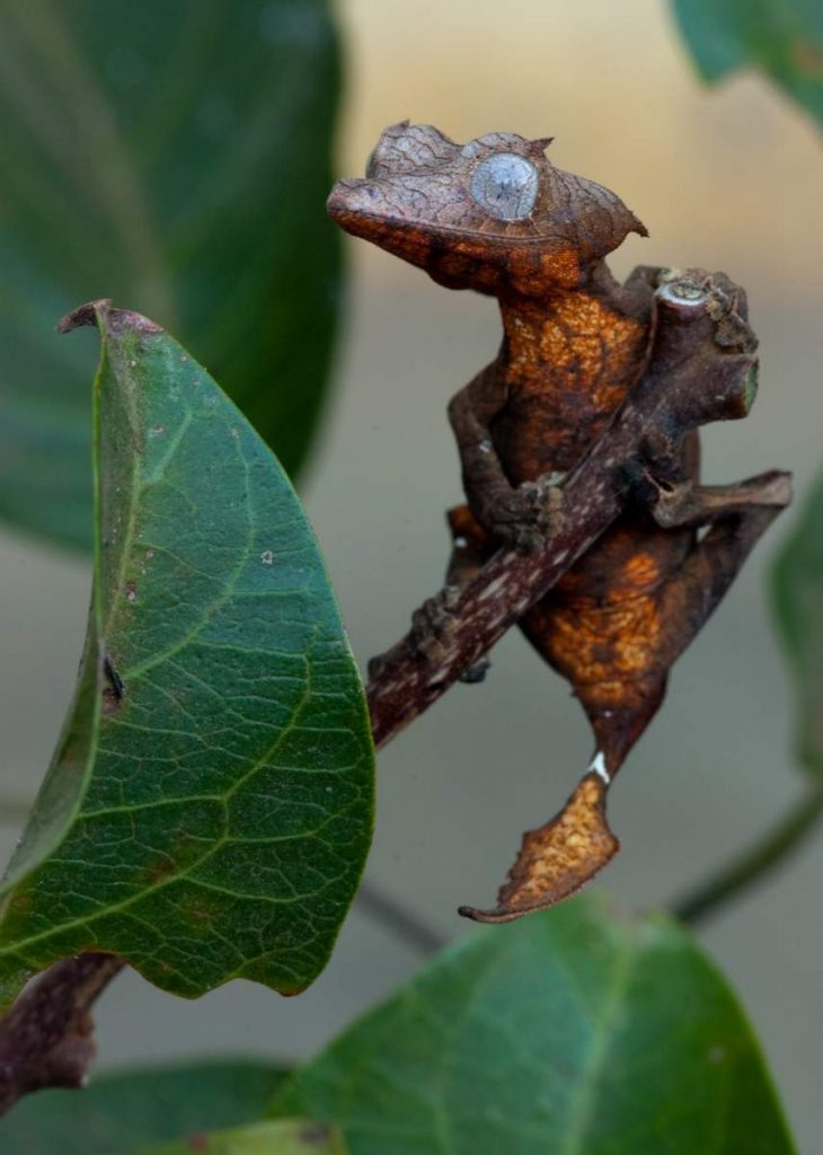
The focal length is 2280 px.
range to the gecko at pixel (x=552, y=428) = 16.8 cm
